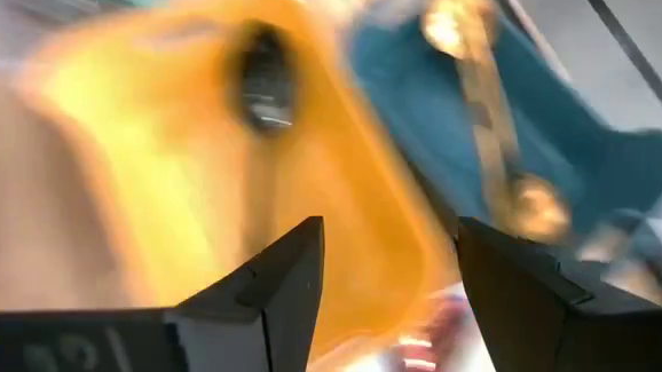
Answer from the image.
- With 12 o'clock as straight ahead, which is closer to the direction of the gold spoon @ (483,86) for a viewer in front of the camera looking back at it: 3 o'clock or 9 o'clock?
= 9 o'clock
- Suppose a sheet of paper hides the photo's right half. Would most of the yellow tray @ (158,166) be hidden?
= no
- Someone facing the camera is told to glance toward the teal tray @ (582,132). With 12 o'clock straight ahead, should they glance nearer 3 o'clock or 9 o'clock?
= 9 o'clock
- Which side edge of the frame is the teal tray @ (582,132) farthest from: left or right?
= left
- If the gold spoon @ (483,86) were dragged vertically to the bottom of the photo, would the bottom-right quarter contain it?
= yes
